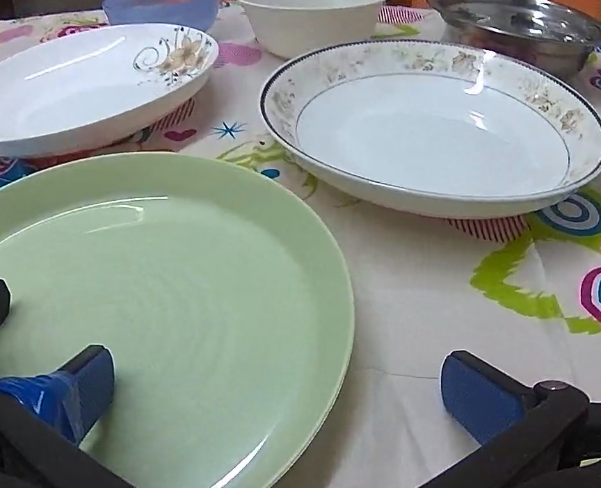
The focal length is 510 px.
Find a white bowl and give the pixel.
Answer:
(312, 8)

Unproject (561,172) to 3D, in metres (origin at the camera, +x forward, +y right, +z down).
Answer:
(0.226, 0.125, -0.033)

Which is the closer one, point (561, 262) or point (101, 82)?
point (561, 262)

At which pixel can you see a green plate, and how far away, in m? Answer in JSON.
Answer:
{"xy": [144, 304], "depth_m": 0.183}

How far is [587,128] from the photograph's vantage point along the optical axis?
0.23m

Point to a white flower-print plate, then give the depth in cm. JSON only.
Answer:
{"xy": [81, 88], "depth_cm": 33.7}

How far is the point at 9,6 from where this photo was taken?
1415mm

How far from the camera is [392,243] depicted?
0.680ft

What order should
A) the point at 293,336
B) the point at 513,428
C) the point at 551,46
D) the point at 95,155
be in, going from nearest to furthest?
the point at 513,428, the point at 293,336, the point at 95,155, the point at 551,46

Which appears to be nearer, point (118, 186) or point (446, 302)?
point (446, 302)

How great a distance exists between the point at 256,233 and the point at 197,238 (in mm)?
24

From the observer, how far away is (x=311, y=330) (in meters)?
0.17

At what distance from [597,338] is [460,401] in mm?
76

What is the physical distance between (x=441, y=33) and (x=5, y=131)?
0.35 meters

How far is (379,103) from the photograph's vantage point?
297mm

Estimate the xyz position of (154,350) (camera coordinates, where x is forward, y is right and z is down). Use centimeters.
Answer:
(16.7, -4.9, 3.6)

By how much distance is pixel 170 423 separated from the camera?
5.72 inches

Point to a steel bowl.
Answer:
(516, 26)

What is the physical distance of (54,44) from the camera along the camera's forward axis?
33.9cm

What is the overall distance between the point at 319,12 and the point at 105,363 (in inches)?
10.29

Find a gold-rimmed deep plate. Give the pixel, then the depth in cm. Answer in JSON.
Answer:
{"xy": [433, 126], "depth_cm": 28.3}

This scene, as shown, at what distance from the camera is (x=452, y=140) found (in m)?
0.27
